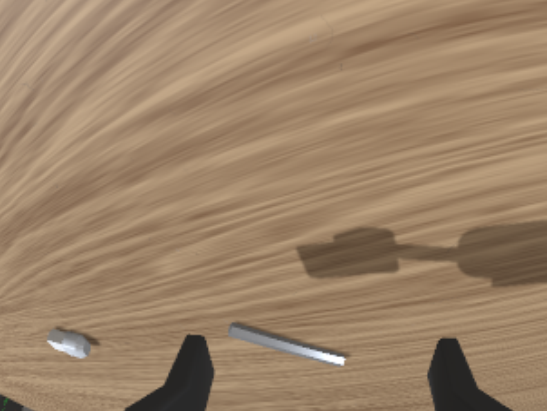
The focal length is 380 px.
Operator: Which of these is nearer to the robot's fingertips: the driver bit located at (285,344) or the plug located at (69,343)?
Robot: the driver bit
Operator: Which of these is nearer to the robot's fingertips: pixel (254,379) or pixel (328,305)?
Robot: pixel (328,305)
